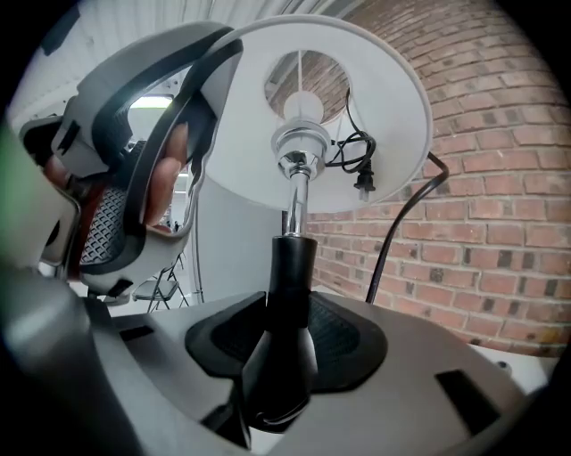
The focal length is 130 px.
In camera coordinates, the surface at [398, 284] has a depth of 0.335 metres.
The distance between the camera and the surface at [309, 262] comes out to 0.100 metres.
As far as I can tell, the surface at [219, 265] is 0.660 metres from the camera.
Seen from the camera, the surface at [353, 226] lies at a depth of 0.494 metres.
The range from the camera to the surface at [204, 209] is 0.617 metres.
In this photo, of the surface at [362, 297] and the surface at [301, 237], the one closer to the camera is the surface at [301, 237].
